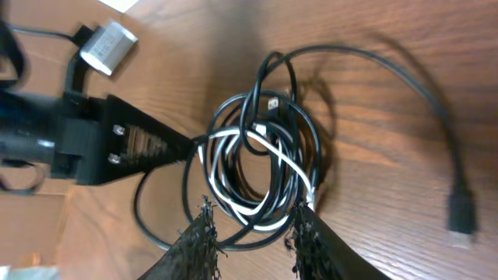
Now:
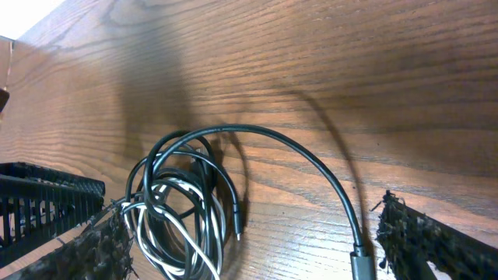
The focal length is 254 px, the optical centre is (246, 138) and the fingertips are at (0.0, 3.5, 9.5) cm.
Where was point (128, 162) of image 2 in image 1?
[205, 115]
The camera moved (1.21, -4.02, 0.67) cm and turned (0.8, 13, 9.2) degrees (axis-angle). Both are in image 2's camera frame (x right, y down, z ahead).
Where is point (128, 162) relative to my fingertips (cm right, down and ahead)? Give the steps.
In image 1: (205, 115)
Lens distortion: small
Without the rotation = (205, 115) rotated by (-0.8, -13, -9.2) degrees = (140, 129)
Parallax in y = 129 - 162 = -33 px
Pixels from centre = 129 - 138 = -9 px
Depth = (focal length · move down - pixels from centre · move ahead) / parallax = (254 · (-4.02) - (-9) · 0.67) / (-33) = (-1021.08 - (-6.03)) / (-33) = -1015.05 / (-33) = 30.8 cm
Right of the camera = (x - centre x) · depth / focal length = (128 - 246) · 30.8 / 254 = -14.3 cm
Down from the camera = (y - centre y) · depth / focal length = (162 - 138) · 30.8 / 254 = 2.9 cm
From the fingertips = (right, down, depth) - fingertips = (-14.3, 2.9, 30.8) - (0.0, 3.5, 9.5) = (-14.3, -0.6, 21.3) cm
Between the fingers? no
